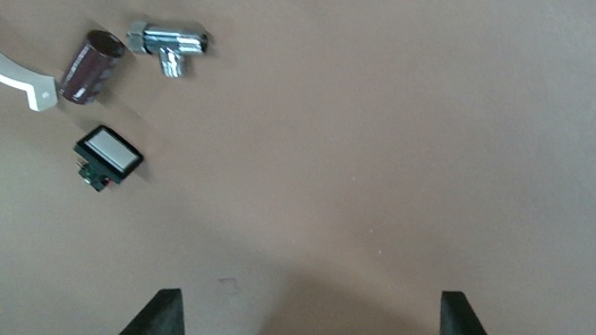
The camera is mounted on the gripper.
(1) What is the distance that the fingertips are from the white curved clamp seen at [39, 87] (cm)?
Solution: 34.6cm
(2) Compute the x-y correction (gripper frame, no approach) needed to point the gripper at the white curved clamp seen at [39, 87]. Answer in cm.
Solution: left by 24.9cm / up by 9.7cm
